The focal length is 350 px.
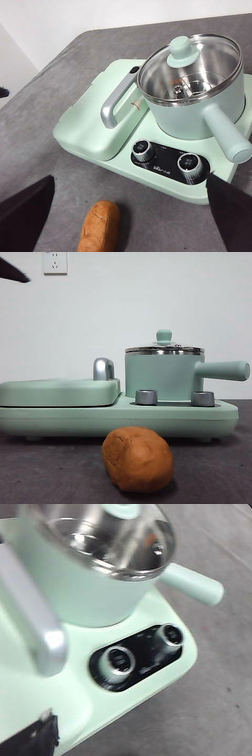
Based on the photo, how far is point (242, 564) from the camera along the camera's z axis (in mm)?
724

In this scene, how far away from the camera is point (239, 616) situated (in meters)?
0.613

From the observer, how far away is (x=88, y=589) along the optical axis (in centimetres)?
32.8

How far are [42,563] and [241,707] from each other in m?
0.337

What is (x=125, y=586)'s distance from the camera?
0.330 meters

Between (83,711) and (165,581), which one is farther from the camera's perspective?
(165,581)

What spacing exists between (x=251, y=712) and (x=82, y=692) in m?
0.300

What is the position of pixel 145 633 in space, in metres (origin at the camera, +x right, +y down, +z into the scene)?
(0.023, 0.004, 0.408)

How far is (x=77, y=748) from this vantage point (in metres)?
0.362

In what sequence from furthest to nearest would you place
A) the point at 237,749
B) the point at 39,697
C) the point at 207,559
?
the point at 207,559, the point at 237,749, the point at 39,697

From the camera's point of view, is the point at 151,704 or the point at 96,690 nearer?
the point at 96,690

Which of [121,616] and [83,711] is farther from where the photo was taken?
[121,616]

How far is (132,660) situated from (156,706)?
104mm

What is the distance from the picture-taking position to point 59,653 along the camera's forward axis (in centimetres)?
27.7

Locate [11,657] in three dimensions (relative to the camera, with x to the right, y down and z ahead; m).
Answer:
(-0.090, 0.022, 0.288)

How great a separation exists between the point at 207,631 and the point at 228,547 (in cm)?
27.3

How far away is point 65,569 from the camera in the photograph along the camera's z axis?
31.6 centimetres

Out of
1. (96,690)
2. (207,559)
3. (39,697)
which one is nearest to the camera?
(39,697)

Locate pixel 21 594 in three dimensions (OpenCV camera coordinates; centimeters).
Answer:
(-8.0, -2.7, 28.2)

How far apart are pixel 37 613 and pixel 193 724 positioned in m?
0.259

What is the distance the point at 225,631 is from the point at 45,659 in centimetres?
37.3

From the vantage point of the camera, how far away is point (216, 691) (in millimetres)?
485

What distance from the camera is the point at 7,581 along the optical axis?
0.939ft
